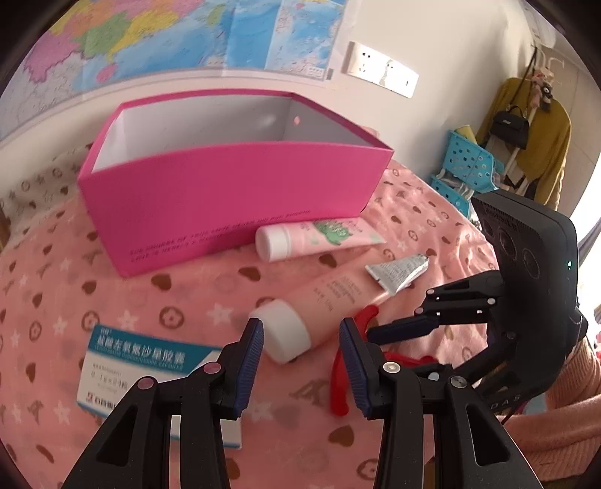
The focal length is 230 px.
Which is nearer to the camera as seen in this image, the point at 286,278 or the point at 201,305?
the point at 201,305

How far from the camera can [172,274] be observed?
0.18 meters

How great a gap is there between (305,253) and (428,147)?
76.8 cm

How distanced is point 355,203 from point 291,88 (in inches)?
11.43

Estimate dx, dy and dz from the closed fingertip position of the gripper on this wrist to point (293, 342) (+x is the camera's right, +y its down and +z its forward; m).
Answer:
(-0.005, 0.015, 0.012)

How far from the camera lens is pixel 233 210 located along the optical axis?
18.0 cm

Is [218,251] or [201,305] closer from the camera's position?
[201,305]

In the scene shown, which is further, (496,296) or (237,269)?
(237,269)

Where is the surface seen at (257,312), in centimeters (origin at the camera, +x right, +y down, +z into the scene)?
(-2.9, 3.1, 14.8)

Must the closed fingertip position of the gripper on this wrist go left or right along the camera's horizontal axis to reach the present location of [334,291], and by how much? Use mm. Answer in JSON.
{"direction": "right", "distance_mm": 25}

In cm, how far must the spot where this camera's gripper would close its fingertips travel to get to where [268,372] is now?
4.9

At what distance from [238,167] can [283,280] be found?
104 millimetres

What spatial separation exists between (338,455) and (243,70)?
50.2 centimetres

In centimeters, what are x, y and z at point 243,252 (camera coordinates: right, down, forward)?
(-5.5, -1.1, 21.7)

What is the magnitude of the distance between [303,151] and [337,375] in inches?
6.61

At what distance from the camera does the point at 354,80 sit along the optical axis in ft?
1.26

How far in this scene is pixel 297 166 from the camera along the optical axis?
0.585ft

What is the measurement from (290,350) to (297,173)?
5.41 inches

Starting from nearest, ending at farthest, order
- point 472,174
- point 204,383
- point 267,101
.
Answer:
1. point 204,383
2. point 267,101
3. point 472,174

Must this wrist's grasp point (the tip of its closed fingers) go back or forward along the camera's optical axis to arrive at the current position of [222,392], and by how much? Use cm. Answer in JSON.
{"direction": "back", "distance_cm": 6.2}

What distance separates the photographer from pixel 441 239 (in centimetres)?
31.7

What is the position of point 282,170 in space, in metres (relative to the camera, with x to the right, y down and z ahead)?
(-0.015, -0.075, 0.174)

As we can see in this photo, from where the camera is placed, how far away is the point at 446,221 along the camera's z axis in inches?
14.36

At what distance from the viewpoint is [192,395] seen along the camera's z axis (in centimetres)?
6.0

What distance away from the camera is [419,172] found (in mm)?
756

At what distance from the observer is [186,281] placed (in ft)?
0.59

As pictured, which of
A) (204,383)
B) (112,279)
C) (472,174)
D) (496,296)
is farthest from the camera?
(472,174)
